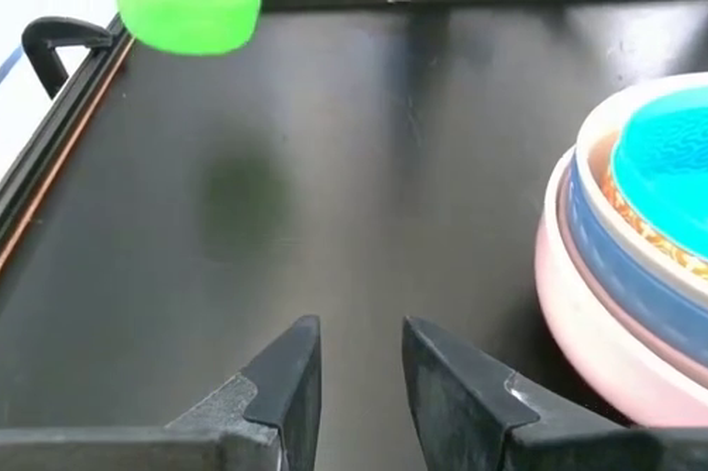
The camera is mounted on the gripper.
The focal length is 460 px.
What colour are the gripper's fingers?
The gripper's fingers are black.
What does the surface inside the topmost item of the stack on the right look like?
bumpy and rippled
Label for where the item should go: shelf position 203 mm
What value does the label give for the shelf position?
203 mm
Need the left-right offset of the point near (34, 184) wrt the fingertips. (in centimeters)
Maybe 23.3 cm left.
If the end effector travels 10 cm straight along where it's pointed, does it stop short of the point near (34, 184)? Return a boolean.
True
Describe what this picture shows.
A two-fingered gripper is held over a dark, shiny surface, with a stack of colourful round dishes on the right and a bright green object at the top.
